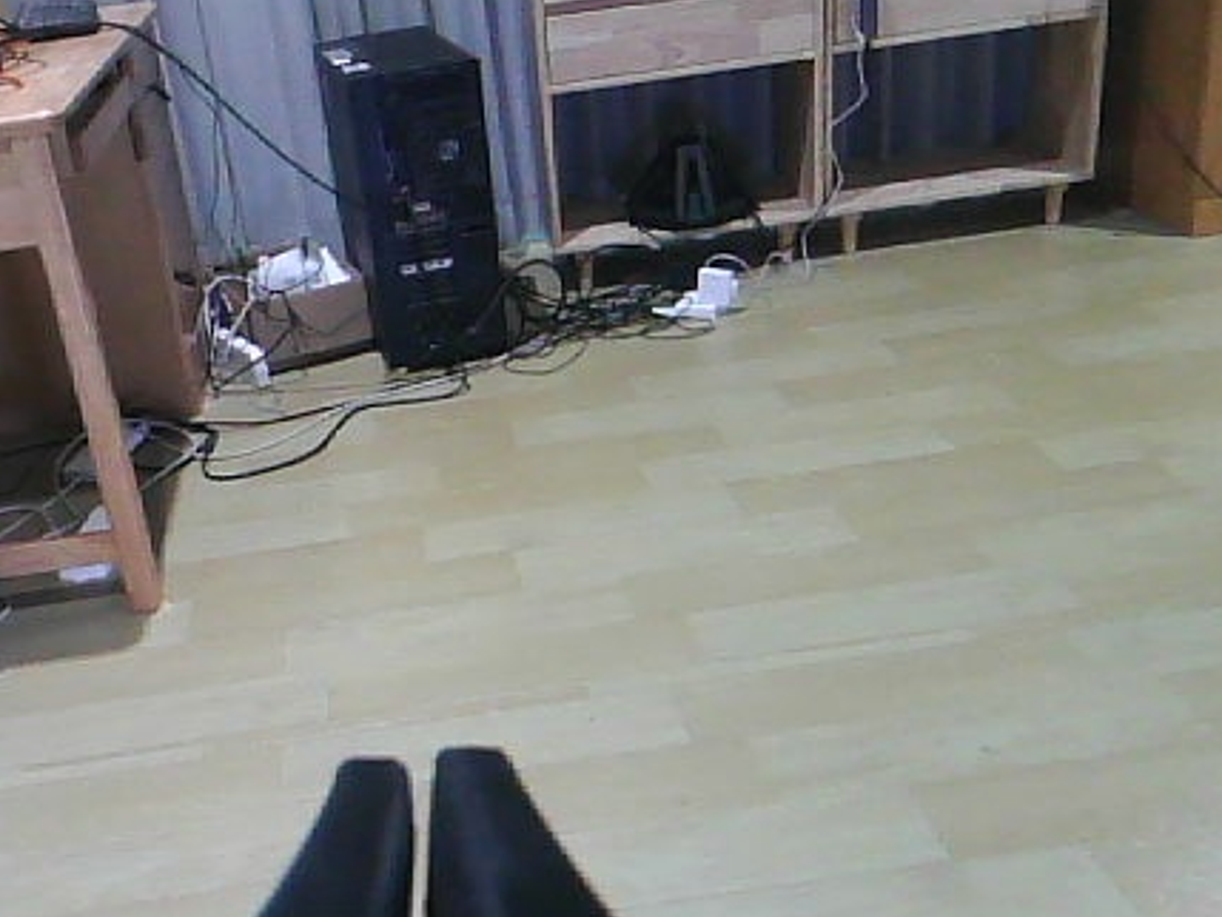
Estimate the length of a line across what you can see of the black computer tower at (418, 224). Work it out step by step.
True size ≈ 70.8 cm
Edge pixels: (394, 29), (436, 365)
Size in the image = √((436 − 394)² + (365 − 29)²) = 339 px
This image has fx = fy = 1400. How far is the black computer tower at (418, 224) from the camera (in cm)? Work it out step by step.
Depth = focal length × true size / size in the image = 1400 × 70.8 / 339 = 292.4 cm
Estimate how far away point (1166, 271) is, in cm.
279.8
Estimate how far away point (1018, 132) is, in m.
3.36
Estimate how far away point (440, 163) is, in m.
2.66
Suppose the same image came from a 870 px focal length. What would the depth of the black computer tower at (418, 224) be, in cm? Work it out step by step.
Depth = focal length × true size / size in the image = 870 × 70.8 / 339 = 181.7 cm
